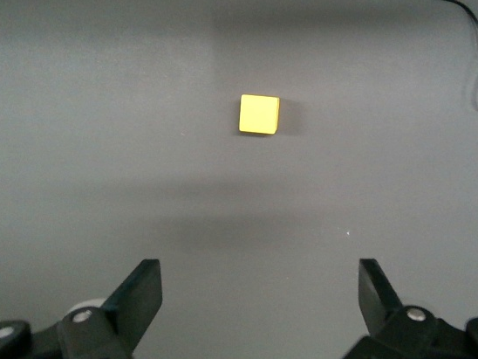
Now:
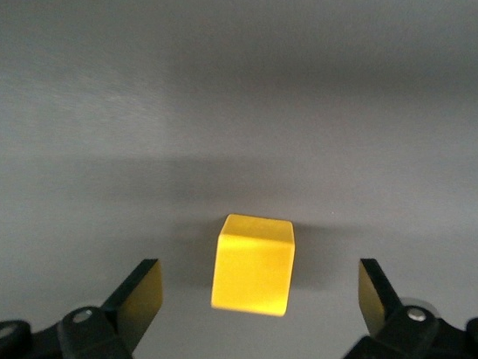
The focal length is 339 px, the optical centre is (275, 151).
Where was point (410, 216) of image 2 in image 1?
[342, 91]
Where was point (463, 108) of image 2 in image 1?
[367, 31]
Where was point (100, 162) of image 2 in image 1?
[181, 73]
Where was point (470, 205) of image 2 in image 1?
[375, 84]
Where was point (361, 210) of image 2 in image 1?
[315, 89]
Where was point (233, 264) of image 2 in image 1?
[248, 109]
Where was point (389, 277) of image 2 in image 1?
[333, 126]
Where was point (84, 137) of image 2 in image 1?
[172, 61]
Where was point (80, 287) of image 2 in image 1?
[174, 140]
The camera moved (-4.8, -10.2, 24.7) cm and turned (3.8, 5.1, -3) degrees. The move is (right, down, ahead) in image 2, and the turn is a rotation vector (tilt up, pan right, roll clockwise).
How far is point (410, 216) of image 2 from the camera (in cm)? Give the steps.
In image 1: (342, 91)
Lens distortion: small
Corrected for the turn = (342, 91) rotated by (-3.8, -5.1, 3) degrees = (313, 117)
Disparity in y = 117 - 216 = -99 px
Pixels from centre = 117 - 151 = -34 px
Depth = (focal length * move down - pixels from centre * move ahead) / disparity = (339 * (-10.2) - (-34) * 24.7) / (-99) = (-3457.8 - (-839.8)) / (-99) = -2618 / (-99) = 26.4 cm
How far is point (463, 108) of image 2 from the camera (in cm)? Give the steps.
In image 1: (367, 31)
Lens distortion: small
Corrected for the turn = (367, 31) rotated by (-3.8, -5.1, 3) degrees = (339, 62)
Disparity in x = 339 - 463 = -124 px
Pixels from centre = 339 - 275 = 64 px
Depth = (focal length * move right - pixels from centre * move ahead) / disparity = (339 * (-4.8) - 64 * 24.7) / (-124) = (-1627.2 - 1580.8) / (-124) = -3208 / (-124) = 25.9 cm
